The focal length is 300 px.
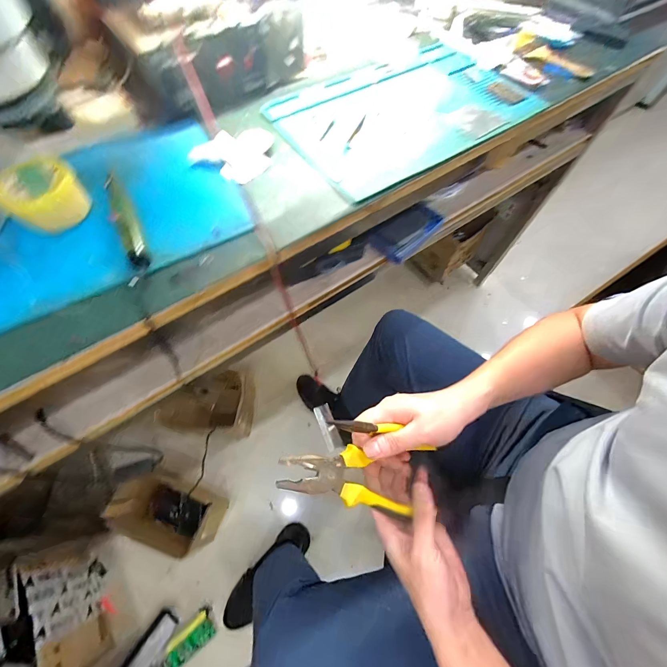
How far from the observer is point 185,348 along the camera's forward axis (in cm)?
44.5

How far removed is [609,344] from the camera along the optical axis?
1.063ft

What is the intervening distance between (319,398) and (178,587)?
1.960 ft

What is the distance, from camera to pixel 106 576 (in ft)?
2.679

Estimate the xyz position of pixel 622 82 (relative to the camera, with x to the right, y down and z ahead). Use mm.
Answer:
(494, -429, 518)

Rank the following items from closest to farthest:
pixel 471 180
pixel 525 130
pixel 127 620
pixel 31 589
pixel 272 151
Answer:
pixel 272 151 → pixel 525 130 → pixel 471 180 → pixel 31 589 → pixel 127 620

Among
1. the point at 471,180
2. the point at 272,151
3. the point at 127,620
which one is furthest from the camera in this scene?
the point at 127,620

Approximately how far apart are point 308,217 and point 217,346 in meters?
0.236

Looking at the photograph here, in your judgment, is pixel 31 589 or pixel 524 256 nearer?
pixel 31 589

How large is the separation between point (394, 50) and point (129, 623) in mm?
1608

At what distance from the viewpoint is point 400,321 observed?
606 millimetres

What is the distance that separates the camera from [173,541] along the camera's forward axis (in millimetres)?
689

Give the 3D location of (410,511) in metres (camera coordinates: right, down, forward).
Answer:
(0.078, 0.180, 0.308)

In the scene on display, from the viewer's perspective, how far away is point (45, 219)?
1.080ft

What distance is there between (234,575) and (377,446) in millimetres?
817

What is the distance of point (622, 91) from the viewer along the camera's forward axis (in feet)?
1.895

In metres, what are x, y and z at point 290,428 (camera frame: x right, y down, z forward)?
(-0.146, 0.319, 1.019)

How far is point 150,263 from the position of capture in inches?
12.73

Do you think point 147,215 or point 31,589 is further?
point 31,589

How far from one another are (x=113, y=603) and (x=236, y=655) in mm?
352

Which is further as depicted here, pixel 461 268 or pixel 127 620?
pixel 461 268

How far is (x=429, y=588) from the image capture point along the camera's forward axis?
10.67 inches

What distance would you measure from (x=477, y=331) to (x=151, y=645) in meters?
1.387
